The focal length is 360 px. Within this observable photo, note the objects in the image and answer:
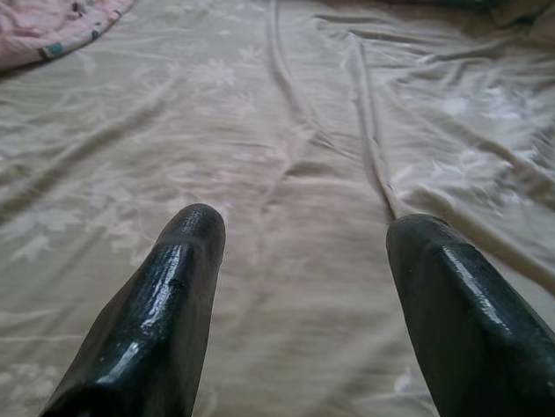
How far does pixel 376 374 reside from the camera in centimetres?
26.3

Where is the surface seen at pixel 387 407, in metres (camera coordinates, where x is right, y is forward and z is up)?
(0.077, 0.248, -0.141)

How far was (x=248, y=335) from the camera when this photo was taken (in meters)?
0.284

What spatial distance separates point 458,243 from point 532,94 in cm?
66.9

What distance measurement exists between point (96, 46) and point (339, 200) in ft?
1.811

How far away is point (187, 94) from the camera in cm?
54.0

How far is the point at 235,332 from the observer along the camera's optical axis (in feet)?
0.937

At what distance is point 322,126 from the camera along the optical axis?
49.0cm

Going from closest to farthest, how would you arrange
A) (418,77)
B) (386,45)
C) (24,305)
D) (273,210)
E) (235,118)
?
1. (24,305)
2. (273,210)
3. (235,118)
4. (418,77)
5. (386,45)

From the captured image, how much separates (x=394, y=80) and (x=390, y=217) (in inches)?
12.99

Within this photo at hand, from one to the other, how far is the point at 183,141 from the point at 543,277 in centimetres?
42.2

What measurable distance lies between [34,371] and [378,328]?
0.867 ft

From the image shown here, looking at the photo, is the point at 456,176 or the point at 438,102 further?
the point at 438,102

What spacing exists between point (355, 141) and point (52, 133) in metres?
0.395

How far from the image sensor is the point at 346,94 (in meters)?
0.557

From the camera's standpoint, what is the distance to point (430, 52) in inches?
26.93

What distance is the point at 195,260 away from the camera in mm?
72

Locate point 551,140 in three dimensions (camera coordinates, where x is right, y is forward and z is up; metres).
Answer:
(0.382, 0.488, 0.095)

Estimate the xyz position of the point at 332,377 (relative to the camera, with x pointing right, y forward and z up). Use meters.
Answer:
(0.040, 0.262, -0.126)

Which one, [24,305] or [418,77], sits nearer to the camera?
[24,305]

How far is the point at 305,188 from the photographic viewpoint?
401mm

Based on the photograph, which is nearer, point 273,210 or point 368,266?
point 368,266

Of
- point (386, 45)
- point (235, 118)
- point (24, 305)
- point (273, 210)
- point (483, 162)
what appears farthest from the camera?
point (386, 45)
